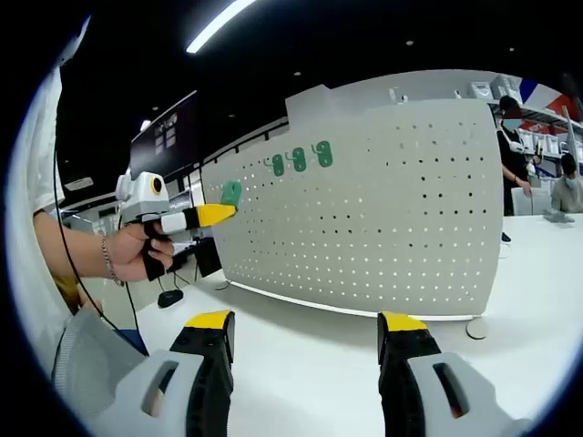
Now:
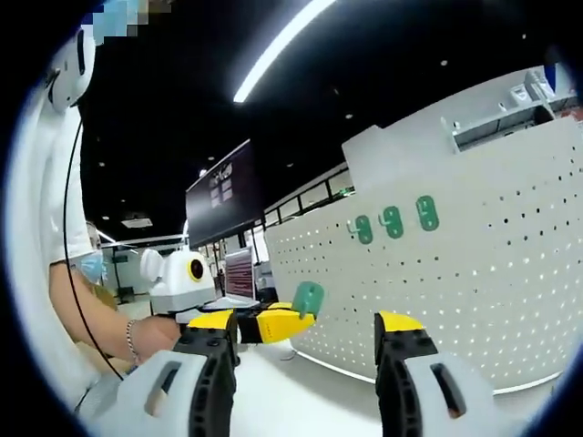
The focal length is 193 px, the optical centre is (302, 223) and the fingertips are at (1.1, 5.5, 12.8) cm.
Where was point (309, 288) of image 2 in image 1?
[231, 185]
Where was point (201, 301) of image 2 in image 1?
[160, 210]
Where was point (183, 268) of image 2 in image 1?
[148, 182]
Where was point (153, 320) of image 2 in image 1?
[124, 228]
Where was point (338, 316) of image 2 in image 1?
[268, 250]
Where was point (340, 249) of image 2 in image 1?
[259, 181]
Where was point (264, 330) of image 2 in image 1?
[201, 215]
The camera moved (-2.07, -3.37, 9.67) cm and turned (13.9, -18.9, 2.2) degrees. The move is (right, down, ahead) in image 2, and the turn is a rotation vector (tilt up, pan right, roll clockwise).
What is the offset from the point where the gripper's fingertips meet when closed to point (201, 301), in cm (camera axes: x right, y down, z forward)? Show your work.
Same point in image 1: (160, 210)
Lens distortion: too large to triangulate
Estimated depth ≈ 17.8 cm
Right of the camera ≈ -11.0 cm
Down from the camera ≈ 8.5 cm
Offset = (right, down, depth) - fingertips = (-11.0, 8.5, 17.8) - (1.1, 5.5, 12.8) = (-12.1, 3.0, 5.0) cm
Is that point where the fingertips would close? no
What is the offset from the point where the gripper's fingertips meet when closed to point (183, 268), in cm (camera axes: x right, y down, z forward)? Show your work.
Same point in image 1: (148, 182)
Lens distortion: too large to triangulate
Estimated depth ≈ 16.6 cm
Right of the camera ≈ -12.1 cm
Down from the camera ≈ 4.5 cm
Offset = (right, down, depth) - fingertips = (-12.1, 4.5, 16.6) - (1.1, 5.5, 12.8) = (-13.2, -1.0, 3.8) cm
Is that point where the fingertips would close? no
